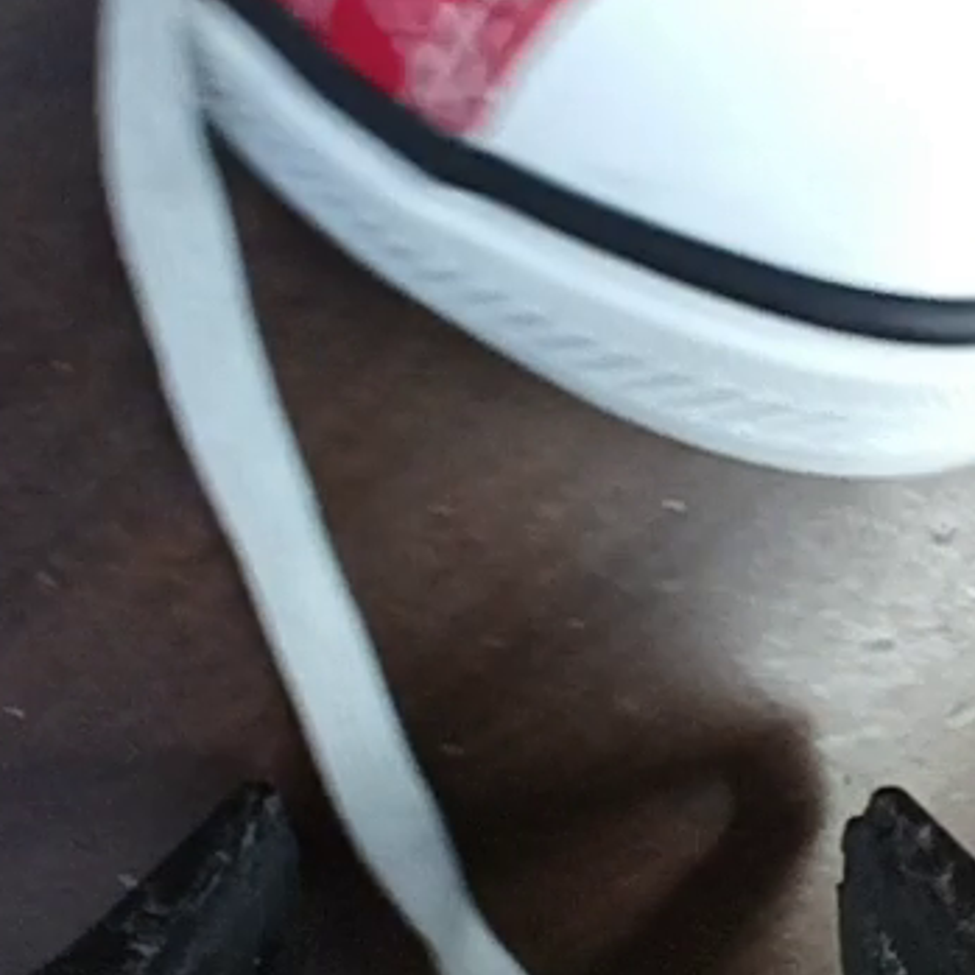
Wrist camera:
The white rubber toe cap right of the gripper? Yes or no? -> yes
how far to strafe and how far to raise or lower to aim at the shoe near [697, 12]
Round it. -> 1 centimeter right and 8 centimeters up
